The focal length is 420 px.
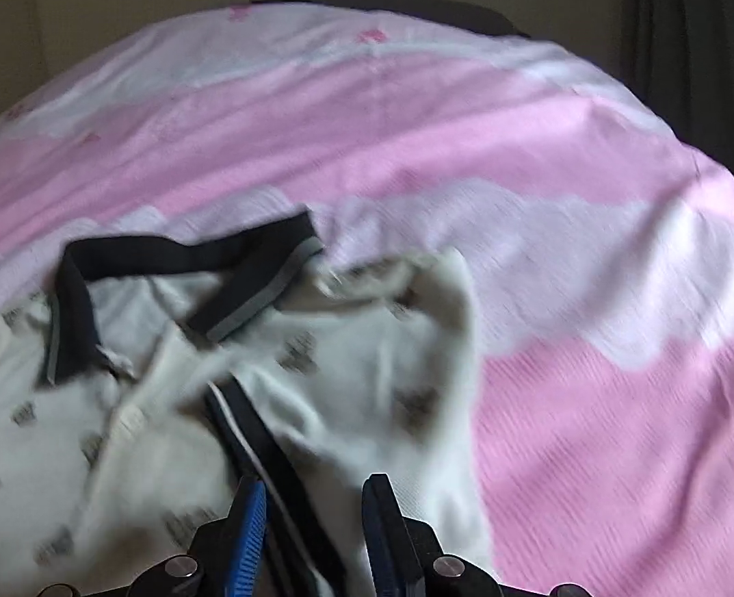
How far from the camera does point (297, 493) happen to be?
0.146 meters

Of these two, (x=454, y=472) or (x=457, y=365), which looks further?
(x=457, y=365)

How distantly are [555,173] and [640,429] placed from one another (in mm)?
207

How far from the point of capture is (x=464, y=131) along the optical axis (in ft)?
1.055

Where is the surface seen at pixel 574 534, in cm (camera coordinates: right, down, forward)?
(8.9, 9.1, 13.8)

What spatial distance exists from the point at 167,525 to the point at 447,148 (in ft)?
1.001

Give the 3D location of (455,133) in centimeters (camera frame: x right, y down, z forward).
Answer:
(7.3, -13.4, 31.8)

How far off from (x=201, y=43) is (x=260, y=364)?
23.82 inches

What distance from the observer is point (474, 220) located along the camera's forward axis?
10.04 inches

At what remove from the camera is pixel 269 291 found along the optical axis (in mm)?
215

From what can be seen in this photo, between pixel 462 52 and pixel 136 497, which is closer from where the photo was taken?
pixel 136 497

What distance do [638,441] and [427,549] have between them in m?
0.148

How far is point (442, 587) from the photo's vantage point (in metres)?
0.061

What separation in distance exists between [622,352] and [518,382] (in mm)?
65

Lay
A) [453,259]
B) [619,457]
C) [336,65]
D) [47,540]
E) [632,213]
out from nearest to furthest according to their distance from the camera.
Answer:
[47,540], [619,457], [453,259], [632,213], [336,65]

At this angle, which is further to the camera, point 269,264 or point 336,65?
point 336,65

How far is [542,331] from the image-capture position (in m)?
0.201

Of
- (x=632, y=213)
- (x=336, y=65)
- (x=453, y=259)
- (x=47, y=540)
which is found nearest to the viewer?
(x=47, y=540)

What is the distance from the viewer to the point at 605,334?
7.74 inches

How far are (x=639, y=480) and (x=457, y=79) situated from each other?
1.305ft

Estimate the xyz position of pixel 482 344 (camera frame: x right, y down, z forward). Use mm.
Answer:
(56, 20, 197)

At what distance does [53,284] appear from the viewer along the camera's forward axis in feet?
0.767

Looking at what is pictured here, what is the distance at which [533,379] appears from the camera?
0.602ft
